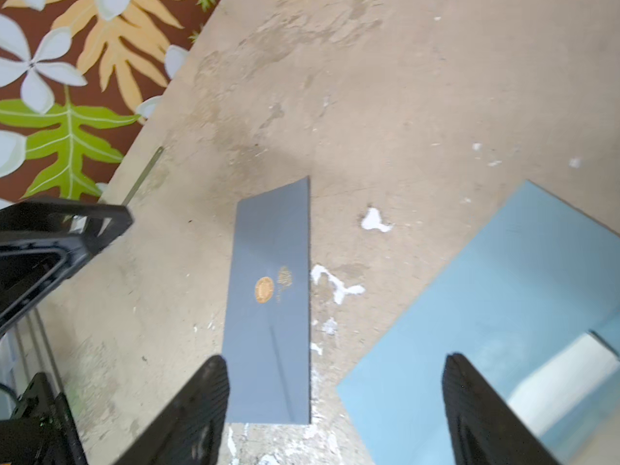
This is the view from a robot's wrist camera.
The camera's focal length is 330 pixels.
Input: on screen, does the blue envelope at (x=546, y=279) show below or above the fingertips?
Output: above
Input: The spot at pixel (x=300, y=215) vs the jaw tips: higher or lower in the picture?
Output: higher
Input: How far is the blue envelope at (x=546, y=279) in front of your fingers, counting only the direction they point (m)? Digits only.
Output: 0.115
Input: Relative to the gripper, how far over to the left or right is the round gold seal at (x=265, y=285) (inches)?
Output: 2.9 to the left
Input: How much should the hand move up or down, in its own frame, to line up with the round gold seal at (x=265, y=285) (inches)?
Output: 6.2 down
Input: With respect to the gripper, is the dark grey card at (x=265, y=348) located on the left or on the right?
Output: left
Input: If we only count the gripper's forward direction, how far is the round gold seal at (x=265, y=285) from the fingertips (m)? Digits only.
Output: 0.205
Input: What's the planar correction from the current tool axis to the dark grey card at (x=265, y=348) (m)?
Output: 0.068 to the left and 0.187 down
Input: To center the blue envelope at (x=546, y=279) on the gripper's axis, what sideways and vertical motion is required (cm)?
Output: 14.7 to the right and 6.7 down
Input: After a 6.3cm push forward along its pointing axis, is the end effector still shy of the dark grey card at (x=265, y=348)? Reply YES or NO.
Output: YES
